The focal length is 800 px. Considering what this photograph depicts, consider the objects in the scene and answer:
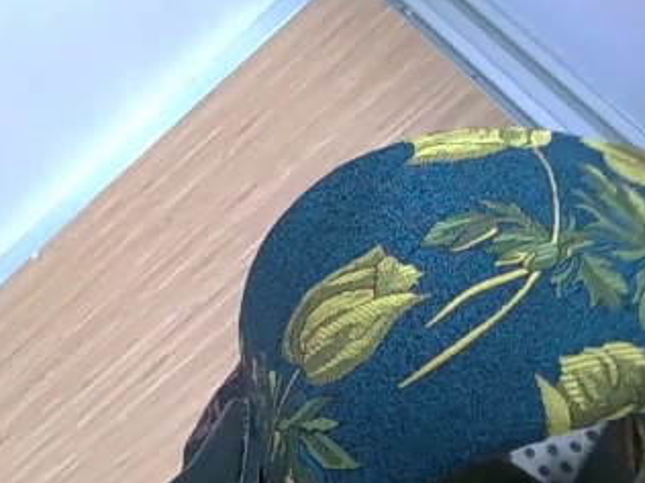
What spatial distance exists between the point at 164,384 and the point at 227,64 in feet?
0.834

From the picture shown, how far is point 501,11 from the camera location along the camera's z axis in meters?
0.556

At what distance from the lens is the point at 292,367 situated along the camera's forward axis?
0.323 ft

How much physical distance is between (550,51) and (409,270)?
18.26 inches

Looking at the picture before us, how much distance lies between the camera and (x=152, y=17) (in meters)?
0.591

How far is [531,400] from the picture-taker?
0.086 m

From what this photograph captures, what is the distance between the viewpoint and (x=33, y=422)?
1.895 ft

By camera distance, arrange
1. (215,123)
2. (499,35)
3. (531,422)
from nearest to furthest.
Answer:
(531,422)
(499,35)
(215,123)

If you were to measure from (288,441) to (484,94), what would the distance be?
473mm

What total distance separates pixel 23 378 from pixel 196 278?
0.532 feet

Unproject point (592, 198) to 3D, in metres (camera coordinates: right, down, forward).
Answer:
(0.035, -0.005, 0.105)

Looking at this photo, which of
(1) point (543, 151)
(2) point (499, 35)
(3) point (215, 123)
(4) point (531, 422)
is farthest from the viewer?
(3) point (215, 123)

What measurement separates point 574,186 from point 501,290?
0.82 inches

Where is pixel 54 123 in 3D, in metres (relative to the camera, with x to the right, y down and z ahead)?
(-0.202, -0.088, 0.604)

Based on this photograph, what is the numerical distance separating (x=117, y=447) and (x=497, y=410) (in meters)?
0.501

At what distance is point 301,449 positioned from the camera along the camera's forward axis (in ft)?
0.299

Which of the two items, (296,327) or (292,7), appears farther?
(292,7)

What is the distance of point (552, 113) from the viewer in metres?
0.520

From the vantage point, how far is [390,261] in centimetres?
10.0

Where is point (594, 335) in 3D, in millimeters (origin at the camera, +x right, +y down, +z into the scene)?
(31, 11, 91)

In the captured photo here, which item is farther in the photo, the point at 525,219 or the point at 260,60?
the point at 260,60

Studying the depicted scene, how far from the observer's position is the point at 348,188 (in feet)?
0.367
